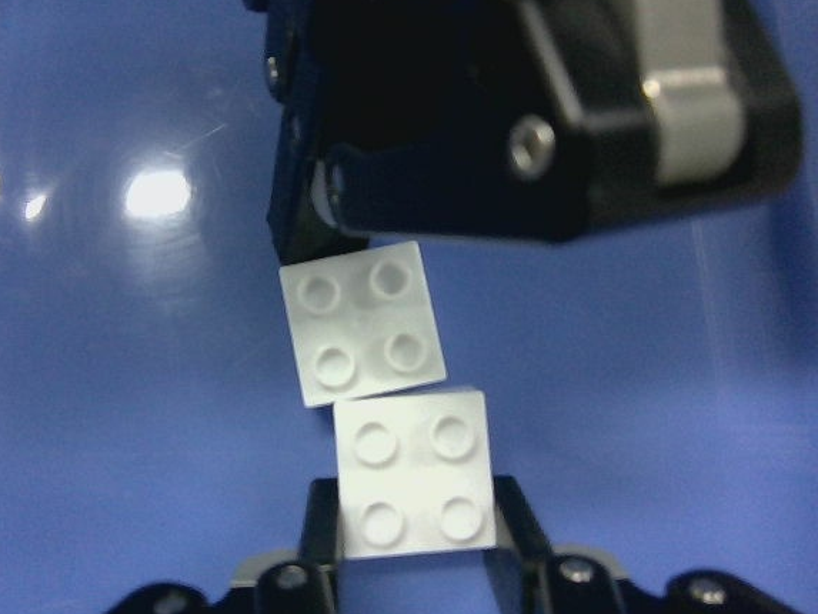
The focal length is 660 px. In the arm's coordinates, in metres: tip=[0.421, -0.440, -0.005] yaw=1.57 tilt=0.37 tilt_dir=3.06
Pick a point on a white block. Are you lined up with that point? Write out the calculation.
White block: at (363, 327)
Where the gripper would land: (413, 517)
Offset right in the picture: about -0.012 m
Offset up in the picture: about 0.042 m
Picture right, in the arm's axes = (cos(yaw), sin(yaw)) = (cos(1.57), sin(1.57)) = (0.001, 1.000)
Picture up, in the arm's axes = (-sin(yaw), cos(yaw)) = (-1.000, 0.001)
Move = offset right * picture right + offset up * picture up = -0.012 * (0.001, 1.000) + 0.042 * (-1.000, 0.001) = (-0.042, -0.012) m
Target = tip + move = (0.421, -0.440) + (-0.042, -0.012) = (0.379, -0.452) m
Distance to move = sqrt((-0.042)^2 + (-0.012)^2) = 0.044 m
Lined up (within 0.02 m)? 0.044 >= 0.02, so no
